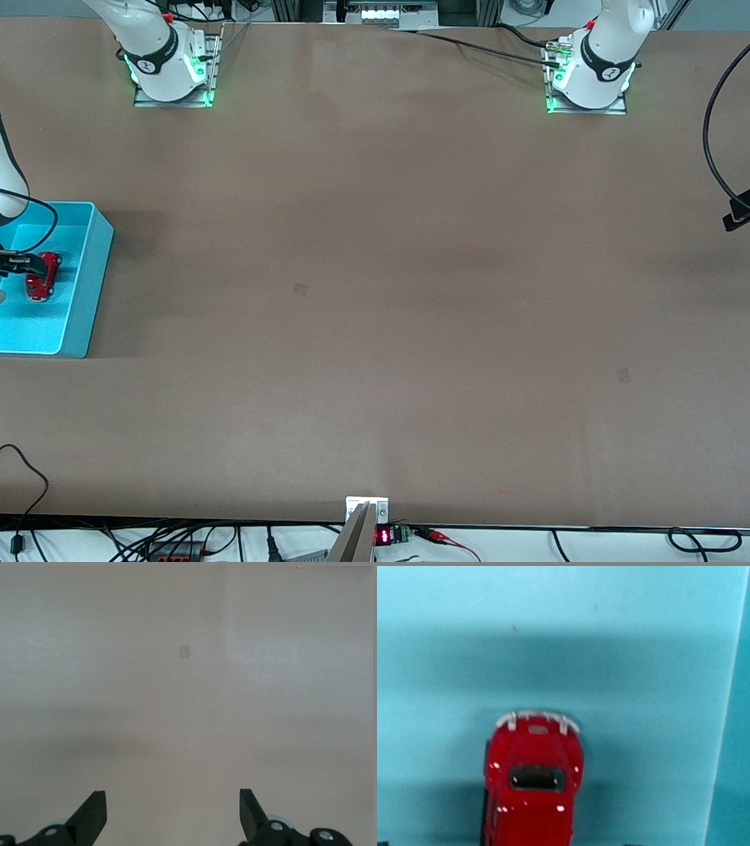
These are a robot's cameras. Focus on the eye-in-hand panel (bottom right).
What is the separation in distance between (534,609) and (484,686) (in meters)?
0.044

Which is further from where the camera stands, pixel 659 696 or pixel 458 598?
pixel 659 696

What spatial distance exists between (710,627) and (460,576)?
0.400 ft

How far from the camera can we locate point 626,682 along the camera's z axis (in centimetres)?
23.2

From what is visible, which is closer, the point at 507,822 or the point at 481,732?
the point at 507,822

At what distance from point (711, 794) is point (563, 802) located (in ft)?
0.304

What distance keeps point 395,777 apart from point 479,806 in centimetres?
4.4

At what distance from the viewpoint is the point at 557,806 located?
20.3 centimetres

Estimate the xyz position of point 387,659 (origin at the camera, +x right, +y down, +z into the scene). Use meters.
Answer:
(-0.083, -0.022, 0.215)

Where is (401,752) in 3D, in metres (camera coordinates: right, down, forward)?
(-0.080, 0.023, 0.227)

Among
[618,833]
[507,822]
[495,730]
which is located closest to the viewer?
[507,822]

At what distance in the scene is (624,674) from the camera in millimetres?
231

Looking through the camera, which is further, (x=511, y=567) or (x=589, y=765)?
(x=589, y=765)

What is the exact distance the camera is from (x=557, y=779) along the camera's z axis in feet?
0.667

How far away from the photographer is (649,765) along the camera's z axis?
245mm

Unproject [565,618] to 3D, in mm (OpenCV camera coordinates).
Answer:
(1, -41, 220)

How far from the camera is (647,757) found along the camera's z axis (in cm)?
24.4

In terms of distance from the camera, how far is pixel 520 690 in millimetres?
227

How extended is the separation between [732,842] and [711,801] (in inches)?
0.96

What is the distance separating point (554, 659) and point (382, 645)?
0.081 m

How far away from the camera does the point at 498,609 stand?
215mm

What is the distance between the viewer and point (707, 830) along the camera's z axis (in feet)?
0.842

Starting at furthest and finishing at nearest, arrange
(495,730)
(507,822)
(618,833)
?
(618,833), (495,730), (507,822)
